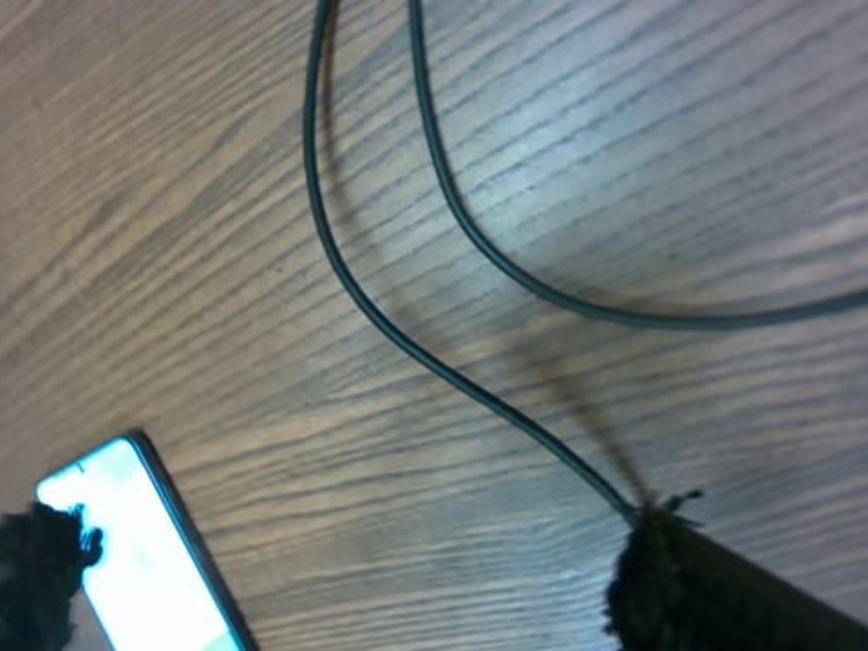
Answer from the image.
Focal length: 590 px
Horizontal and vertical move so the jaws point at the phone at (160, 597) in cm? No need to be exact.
Left by 9 centimetres; down by 16 centimetres.
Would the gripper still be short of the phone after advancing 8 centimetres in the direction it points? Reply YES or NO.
YES.
